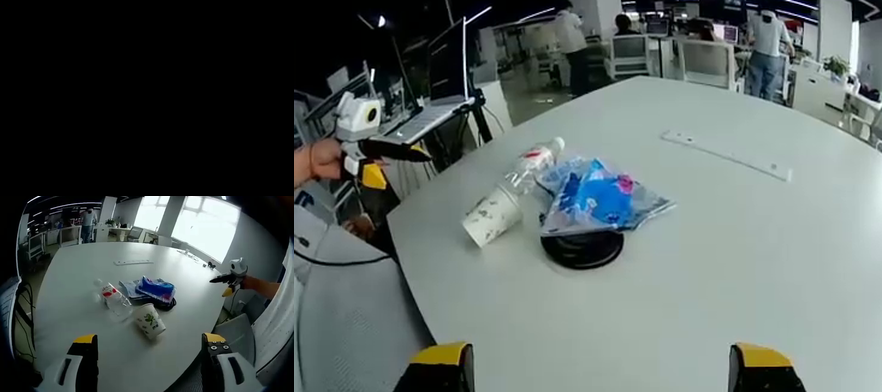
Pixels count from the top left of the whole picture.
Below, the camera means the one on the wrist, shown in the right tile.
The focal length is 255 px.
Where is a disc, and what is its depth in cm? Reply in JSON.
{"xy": [582, 249], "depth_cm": 32.2}
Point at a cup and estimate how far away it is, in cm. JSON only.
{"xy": [488, 214], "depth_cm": 33.6}
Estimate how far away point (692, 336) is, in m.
0.231
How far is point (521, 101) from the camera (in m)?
3.849
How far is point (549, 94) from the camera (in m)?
3.887
